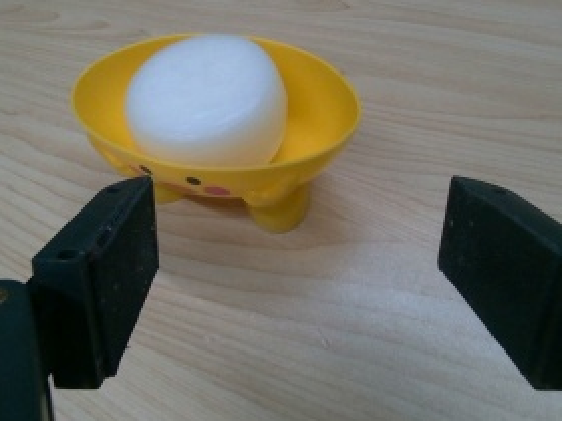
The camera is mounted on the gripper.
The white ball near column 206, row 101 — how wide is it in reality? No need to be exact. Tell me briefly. Around 6 centimetres, I'd say.
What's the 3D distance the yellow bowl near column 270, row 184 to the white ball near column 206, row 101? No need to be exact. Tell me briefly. Looks like 4 centimetres.
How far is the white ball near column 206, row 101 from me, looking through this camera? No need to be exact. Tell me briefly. The white ball near column 206, row 101 sits about 17 centimetres away.
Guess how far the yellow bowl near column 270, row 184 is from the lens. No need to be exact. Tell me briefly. Around 16 centimetres.
